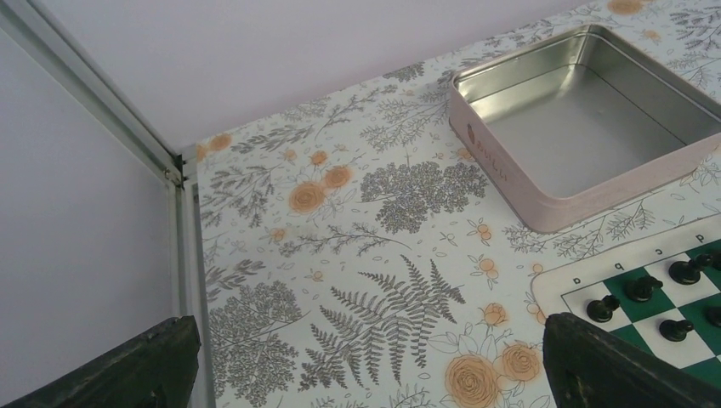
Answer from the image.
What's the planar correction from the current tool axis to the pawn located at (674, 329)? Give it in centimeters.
22.4 cm to the right; 12.4 cm down
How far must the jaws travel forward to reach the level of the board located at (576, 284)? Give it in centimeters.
17.9 cm
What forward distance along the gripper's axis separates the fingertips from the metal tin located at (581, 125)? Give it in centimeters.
32.4 cm
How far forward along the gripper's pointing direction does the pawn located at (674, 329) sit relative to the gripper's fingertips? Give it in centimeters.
13.3 cm
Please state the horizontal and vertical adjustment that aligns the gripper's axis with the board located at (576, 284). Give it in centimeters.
17.6 cm to the right; 11.9 cm down
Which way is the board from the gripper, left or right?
right
